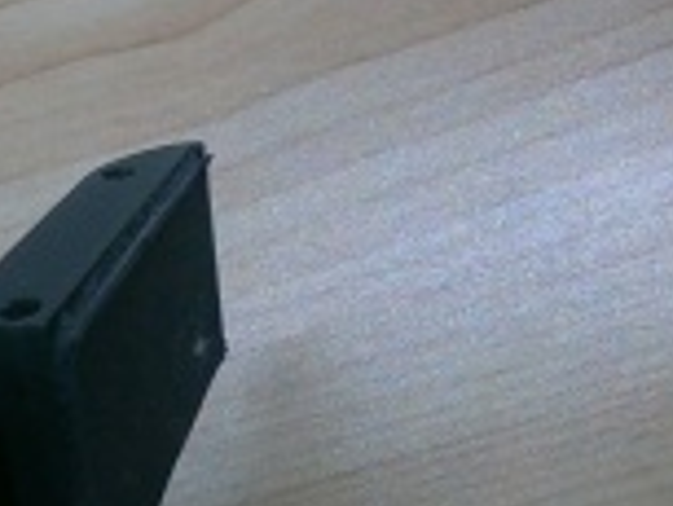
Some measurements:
Which is nearer to us in this shot, the point at x=494, y=464 or the point at x=50, y=6?
[A] the point at x=494, y=464
[B] the point at x=50, y=6
Answer: [A] the point at x=494, y=464
What depth does the camera see the point at x=85, y=81 at?
[A] 0.039 meters
[B] 0.150 meters
[C] 0.096 meters
[D] 0.061 meters
Answer: [B] 0.150 meters
Depth reading at the point at x=292, y=411?
[A] 0.133 meters
[B] 0.081 meters
Answer: [A] 0.133 meters
distance from camera to the point at x=626, y=55?
[A] 0.241 meters
[B] 0.143 meters
[C] 0.680 meters
[D] 0.405 meters
Answer: [B] 0.143 meters
How far is the point at x=406, y=442 from where the picture was taken?
[A] 0.048 meters
[B] 0.079 meters
[C] 0.130 meters
Answer: [C] 0.130 meters
From the camera, how far is the point at x=442, y=424?
[A] 0.130 meters
[B] 0.261 meters
Answer: [A] 0.130 meters
Give an estimate of the distance between the point at x=50, y=6 and the point at x=442, y=424.
[A] 0.152 meters
[B] 0.088 meters
[C] 0.263 meters
Answer: [B] 0.088 meters
